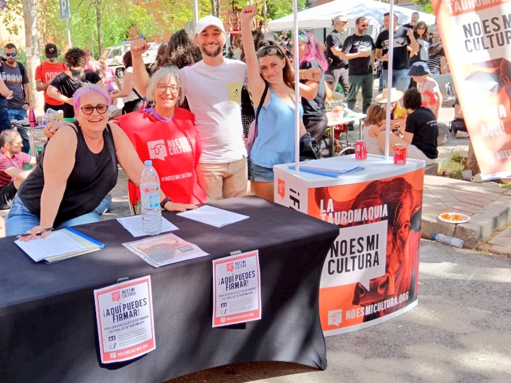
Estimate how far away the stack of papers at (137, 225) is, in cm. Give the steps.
Edges: (116, 218), (178, 228)
True size ≈ 33.8 cm
Size in the image = sqrt((178 - 116)^2 + (228 - 218)^2) = 63 px
Focal length ≈ 530 px
Distance from the camera = focal length * true size / size in the image = 530 * 33.8 / 63 = 284.3 cm
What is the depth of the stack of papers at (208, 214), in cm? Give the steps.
Edges: (177, 214), (248, 216)
True size ≈ 40.2 cm
Size in the image = sqrt((248 - 177)^2 + (216 - 214)^2) = 71 px
Distance from the camera = focal length * true size / size in the image = 530 * 40.2 / 71 = 300.1 cm
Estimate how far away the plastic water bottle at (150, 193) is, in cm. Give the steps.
Edges: (149, 160), (152, 235)
True size ≈ 39.8 cm
Size in the image = sqrt((152 - 149)^2 + (235 - 160)^2) = 75 px
Distance from the camera = focal length * true size / size in the image = 530 * 39.8 / 75 = 281.3 cm
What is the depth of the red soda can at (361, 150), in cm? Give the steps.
Edges: (361, 140), (361, 160)
True size ≈ 13.2 cm
Size in the image = 160 - 140 = 20 px
Distance from the camera = focal length * true size / size in the image = 530 * 13.2 / 20 = 349.8 cm
